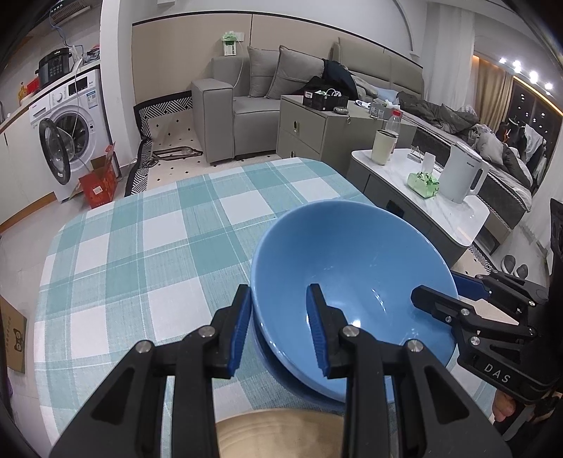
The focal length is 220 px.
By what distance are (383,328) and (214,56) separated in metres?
2.056

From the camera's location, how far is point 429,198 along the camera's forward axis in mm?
639

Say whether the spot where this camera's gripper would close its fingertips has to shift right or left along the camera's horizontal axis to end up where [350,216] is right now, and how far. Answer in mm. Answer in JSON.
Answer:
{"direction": "right", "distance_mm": 67}

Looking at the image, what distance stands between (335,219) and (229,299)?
156mm

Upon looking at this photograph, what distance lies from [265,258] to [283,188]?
29.4cm

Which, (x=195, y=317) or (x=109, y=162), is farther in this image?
(x=109, y=162)

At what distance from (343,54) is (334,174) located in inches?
83.27

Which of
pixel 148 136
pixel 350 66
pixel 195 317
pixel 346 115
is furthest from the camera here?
pixel 350 66

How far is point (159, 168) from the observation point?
129.5 cm

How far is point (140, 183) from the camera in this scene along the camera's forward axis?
1.155 m

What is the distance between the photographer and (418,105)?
1.550m

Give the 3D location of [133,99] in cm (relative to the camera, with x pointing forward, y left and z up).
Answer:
(121.0, 119.8, 110.1)

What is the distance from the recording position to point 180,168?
1.303m

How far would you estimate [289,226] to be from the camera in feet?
0.564

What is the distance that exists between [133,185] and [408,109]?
2376 mm

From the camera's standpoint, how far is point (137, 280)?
250mm

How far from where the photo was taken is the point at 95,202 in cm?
95.3

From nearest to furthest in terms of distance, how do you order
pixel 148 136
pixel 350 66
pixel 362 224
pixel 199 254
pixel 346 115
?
pixel 362 224 → pixel 199 254 → pixel 346 115 → pixel 148 136 → pixel 350 66

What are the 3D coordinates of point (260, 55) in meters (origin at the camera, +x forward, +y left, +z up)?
(1.252, 0.146, 1.385)

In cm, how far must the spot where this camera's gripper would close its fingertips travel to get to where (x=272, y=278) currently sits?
2.5

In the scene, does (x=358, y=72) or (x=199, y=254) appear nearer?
(x=199, y=254)

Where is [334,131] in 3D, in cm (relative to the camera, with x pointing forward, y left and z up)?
(79.7, -22.5, 42.2)

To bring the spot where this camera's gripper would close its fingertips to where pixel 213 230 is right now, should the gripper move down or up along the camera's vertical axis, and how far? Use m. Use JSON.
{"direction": "up", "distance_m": 0.040}

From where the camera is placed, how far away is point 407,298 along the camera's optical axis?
169mm

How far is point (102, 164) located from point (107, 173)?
0.123 meters

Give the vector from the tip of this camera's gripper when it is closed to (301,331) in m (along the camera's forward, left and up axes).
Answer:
(0.023, -0.017, -0.040)

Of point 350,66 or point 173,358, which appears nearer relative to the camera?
point 173,358
